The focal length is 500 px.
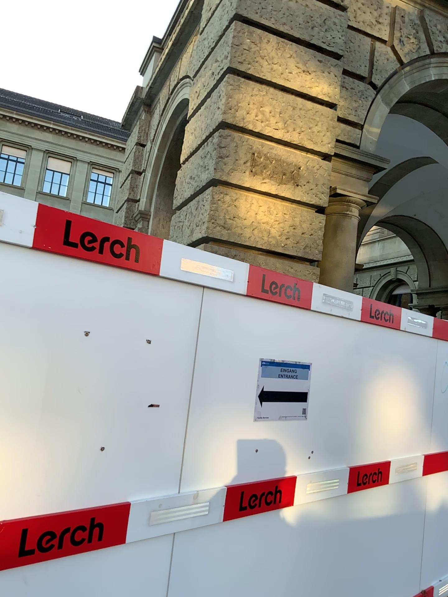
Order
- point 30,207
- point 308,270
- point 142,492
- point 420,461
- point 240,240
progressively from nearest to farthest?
point 30,207, point 142,492, point 420,461, point 240,240, point 308,270

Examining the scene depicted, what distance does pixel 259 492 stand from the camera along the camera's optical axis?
2354 millimetres

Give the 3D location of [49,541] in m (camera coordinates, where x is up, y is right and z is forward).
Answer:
(-0.82, -0.57, 1.63)

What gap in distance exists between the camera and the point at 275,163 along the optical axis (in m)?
4.48

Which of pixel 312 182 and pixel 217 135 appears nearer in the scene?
pixel 217 135

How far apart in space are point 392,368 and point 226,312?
1.58m

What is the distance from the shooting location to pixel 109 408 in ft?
5.93

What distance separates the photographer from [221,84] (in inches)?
175

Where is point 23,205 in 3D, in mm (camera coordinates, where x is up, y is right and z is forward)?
(269, -620, 1539)

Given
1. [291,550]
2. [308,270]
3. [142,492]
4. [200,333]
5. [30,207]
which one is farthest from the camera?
[308,270]

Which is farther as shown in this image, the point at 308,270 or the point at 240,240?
the point at 308,270

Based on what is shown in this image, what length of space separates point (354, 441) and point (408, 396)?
70 cm

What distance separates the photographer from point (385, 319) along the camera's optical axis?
320 cm

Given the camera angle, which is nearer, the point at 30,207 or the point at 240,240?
the point at 30,207

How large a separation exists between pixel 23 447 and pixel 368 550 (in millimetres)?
2433

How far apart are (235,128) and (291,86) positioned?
736 mm

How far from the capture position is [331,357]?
2793 mm

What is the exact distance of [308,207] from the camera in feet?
15.1

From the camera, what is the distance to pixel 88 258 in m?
1.73

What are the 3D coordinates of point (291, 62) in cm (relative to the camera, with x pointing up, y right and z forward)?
(214, 64, 462)

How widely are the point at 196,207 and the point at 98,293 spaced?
110 inches

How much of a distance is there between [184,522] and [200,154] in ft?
11.3

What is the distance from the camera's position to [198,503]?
2.10m
